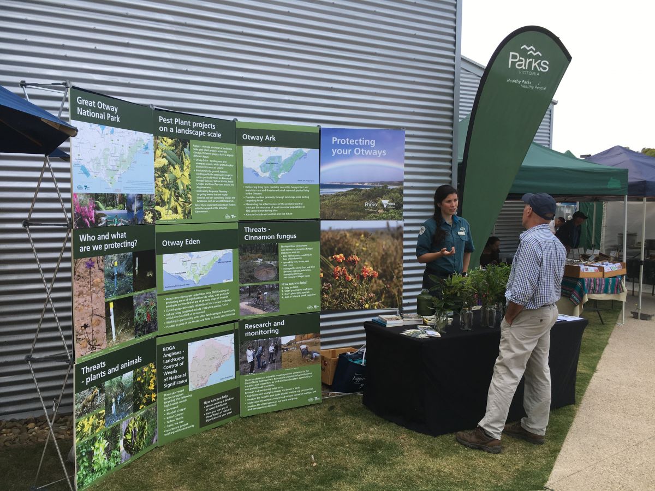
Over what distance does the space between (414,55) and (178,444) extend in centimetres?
458

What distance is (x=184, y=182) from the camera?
3664 millimetres

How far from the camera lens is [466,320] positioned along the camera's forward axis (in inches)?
152

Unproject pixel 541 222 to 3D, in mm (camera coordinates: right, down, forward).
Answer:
(1398, -148, 3514)

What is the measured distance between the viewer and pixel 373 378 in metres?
4.13

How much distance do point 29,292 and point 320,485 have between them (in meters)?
2.82

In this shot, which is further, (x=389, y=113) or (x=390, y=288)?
(x=389, y=113)

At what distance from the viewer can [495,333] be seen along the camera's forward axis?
3.83 metres

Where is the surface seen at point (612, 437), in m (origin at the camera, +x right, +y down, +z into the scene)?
(2.06, 1.39, 3.88)

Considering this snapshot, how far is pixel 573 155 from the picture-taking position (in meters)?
8.63

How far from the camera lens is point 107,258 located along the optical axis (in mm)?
3156

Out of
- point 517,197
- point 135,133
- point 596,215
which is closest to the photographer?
point 135,133

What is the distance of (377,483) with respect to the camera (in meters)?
3.14

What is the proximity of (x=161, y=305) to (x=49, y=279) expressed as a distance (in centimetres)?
131

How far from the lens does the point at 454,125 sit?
20.4ft

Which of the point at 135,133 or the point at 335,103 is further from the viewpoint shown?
the point at 335,103

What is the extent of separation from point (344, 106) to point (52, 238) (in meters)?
3.06

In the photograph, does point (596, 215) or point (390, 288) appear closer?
point (390, 288)

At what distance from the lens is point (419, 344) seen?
3.57m

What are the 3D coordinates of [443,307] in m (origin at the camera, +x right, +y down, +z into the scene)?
(0.82, 0.44, 3.82)

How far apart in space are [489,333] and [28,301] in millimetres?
3583

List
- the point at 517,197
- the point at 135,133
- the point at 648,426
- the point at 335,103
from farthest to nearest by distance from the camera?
the point at 517,197, the point at 335,103, the point at 648,426, the point at 135,133

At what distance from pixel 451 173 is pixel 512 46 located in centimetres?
149
